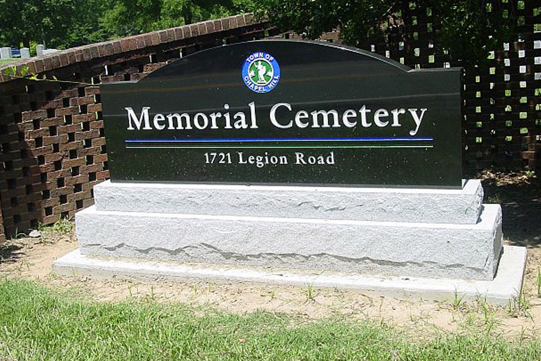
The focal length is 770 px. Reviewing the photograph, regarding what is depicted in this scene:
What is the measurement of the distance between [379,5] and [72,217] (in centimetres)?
385

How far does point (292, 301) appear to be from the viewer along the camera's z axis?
530 centimetres

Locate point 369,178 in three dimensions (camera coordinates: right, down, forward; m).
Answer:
(0.70, -0.02, 5.51)

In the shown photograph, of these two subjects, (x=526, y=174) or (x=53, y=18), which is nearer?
(x=526, y=174)

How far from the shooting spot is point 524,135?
881 cm

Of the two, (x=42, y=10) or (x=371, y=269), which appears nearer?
(x=371, y=269)

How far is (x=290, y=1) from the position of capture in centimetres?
767

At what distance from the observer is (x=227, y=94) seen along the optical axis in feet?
19.2

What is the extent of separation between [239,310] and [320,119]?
1477 mm

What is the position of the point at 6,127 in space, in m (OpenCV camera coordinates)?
(-2.53, -0.51, 7.43)

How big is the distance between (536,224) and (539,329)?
255 centimetres

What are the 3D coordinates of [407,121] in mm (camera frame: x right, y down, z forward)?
(938, -403, 5309)

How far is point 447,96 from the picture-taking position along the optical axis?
518 cm

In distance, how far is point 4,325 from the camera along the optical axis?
5.11m

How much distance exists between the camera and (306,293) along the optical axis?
17.7 ft

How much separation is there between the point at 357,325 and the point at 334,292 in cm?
58

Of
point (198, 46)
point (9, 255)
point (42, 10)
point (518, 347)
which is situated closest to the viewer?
point (518, 347)

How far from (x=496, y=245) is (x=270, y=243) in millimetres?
1615

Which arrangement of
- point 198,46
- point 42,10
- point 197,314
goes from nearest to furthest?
1. point 197,314
2. point 198,46
3. point 42,10

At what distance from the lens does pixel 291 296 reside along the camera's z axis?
5.39 m

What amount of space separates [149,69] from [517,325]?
5.11 meters

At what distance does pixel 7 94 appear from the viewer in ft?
24.3
